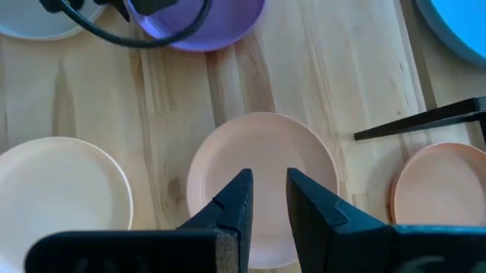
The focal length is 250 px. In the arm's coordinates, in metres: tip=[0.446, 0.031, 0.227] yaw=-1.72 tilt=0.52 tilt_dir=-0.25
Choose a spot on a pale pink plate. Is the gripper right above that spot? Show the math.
Pale pink plate: pixel (261, 182)
Going straight down, the gripper lands at: (244, 177)
Gap right in the picture ≈ 0.024 m
Gap up in the picture ≈ -0.005 m
Picture right, in the arm's axes = (cos(yaw), sin(yaw)) = (cos(-1.72), sin(-1.72)) = (-0.149, -0.989)
Picture up, in the arm's axes = (-sin(yaw), cos(yaw)) = (0.989, -0.149)
Move = gap right × picture right + gap up × picture up = 0.024 × (-0.149, -0.989) + (-0.005) × (0.989, -0.149) = (-0.009, -0.023) m
New position = tip + move = (0.446, 0.031) + (-0.009, -0.023) = (0.437, 0.008) m
Distance to move = √((-0.009)² + (-0.023)²) = 0.025 m
Lined up (within 0.02 m)? 0.025 ≥ 0.02, so no
